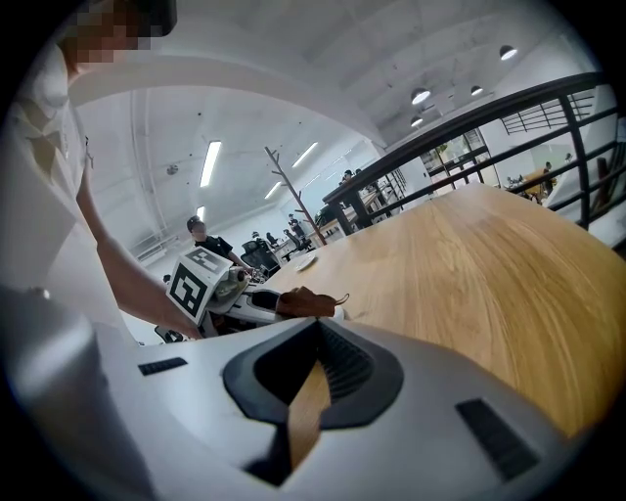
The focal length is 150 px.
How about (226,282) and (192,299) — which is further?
(226,282)

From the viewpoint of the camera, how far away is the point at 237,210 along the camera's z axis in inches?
198.41

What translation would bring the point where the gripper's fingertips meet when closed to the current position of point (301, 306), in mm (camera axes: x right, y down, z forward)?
(-12, 26, 84)

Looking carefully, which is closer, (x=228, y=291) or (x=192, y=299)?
(x=192, y=299)

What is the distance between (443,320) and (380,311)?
0.098 meters

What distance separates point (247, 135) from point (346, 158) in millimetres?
3226

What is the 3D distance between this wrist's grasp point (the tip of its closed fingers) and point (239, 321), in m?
0.120

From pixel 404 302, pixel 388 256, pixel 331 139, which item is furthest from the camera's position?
pixel 331 139

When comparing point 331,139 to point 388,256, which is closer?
point 388,256

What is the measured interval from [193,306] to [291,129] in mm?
4943

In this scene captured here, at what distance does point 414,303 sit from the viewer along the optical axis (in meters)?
0.193

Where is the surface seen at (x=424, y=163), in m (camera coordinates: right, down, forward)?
(4.312, -3.315, 4.565)

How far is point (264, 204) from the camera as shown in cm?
556.7

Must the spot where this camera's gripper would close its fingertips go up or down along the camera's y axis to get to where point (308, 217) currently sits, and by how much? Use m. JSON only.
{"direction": "up", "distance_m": 0.319}

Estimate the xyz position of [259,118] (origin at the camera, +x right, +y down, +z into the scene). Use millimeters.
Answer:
(-1276, -2958, 2623)

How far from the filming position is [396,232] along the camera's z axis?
18.15 inches

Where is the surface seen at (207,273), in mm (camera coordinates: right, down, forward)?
(-134, 32, 160)

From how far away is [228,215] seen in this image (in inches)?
191.55

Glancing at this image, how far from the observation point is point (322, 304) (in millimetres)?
198

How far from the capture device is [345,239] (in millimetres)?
772

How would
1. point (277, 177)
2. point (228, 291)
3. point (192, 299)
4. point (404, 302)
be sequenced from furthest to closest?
point (277, 177), point (404, 302), point (228, 291), point (192, 299)

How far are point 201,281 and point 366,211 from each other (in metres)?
0.840

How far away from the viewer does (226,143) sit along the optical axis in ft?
8.853

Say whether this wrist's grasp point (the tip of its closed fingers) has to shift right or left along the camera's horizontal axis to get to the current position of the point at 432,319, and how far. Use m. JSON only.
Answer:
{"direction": "right", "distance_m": 0.159}

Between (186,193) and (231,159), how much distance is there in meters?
1.567

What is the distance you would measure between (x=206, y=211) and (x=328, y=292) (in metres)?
5.740

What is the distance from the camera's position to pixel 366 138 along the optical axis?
3.858m
